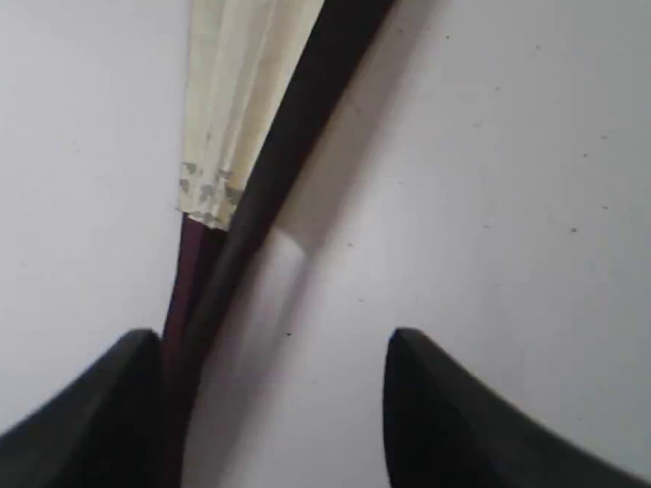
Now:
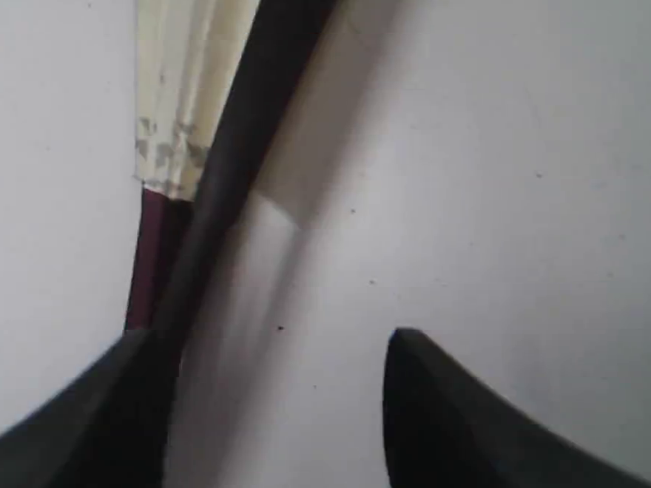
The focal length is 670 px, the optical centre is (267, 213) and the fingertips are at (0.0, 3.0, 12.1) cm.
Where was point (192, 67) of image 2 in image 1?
[233, 129]
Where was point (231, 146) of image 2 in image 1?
[261, 190]
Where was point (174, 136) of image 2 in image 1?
[215, 180]
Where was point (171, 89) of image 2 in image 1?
[216, 144]
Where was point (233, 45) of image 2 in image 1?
[265, 115]
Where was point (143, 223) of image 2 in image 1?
[184, 246]
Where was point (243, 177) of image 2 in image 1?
[268, 215]
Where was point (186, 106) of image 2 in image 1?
[226, 157]
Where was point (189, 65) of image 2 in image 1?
[230, 127]
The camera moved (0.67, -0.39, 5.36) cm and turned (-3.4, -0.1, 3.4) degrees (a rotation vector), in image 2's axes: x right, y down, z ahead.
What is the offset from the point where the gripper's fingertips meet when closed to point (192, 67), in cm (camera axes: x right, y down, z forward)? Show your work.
In image 1: (233, 129)
Lens distortion: small
Corrected for the turn = (233, 129) rotated by (3.4, 0.1, -3.4) degrees = (228, 90)
Parallax in x = 228 − 192 = 36 px
Pixels from centre = 228 − 267 = -39 px
Depth = (focal length × move right − pixels from centre × move ahead) / parallax = (670 × 0.67 − (-39) × 5.36) / 36 = (448.9 − (-209.04)) / 36 = 657.94 / 36 = 18.3 cm
Right of the camera = (x − centre x) × depth / focal length = (192 − 267) × 18.3 / 670 = -2.0 cm
Down from the camera = (y − centre y) × depth / focal length = (67 − 213) × 18.3 / 670 = -4.0 cm
Offset = (right, down, depth) − fingertips = (-2.0, -4.0, 18.3) − (0.0, 3.0, 12.1) = (-2.0, -7.0, 6.2) cm
Is that point where the fingertips would close? no
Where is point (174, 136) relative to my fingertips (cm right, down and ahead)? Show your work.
In image 1: (215, 180)
Lens distortion: small
Corrected for the turn = (215, 180) rotated by (3.4, 0.1, -3.4) degrees = (213, 143)
Parallax in x = 213 − 174 = 39 px
Pixels from centre = 213 − 267 = -54 px
Depth = (focal length × move right − pixels from centre × move ahead) / parallax = (670 × 0.67 − (-54) × 5.36) / 39 = (448.9 − (-289.44)) / 39 = 738.34 / 39 = 18.9 cm
Right of the camera = (x − centre x) × depth / focal length = (174 − 267) × 18.9 / 670 = -2.6 cm
Down from the camera = (y − centre y) × depth / focal length = (136 − 213) × 18.9 / 670 = -2.2 cm
Offset = (right, down, depth) − fingertips = (-2.6, -2.2, 18.9) − (0.0, 3.0, 12.1) = (-2.6, -5.2, 6.8) cm
Is that point where the fingertips would close? no
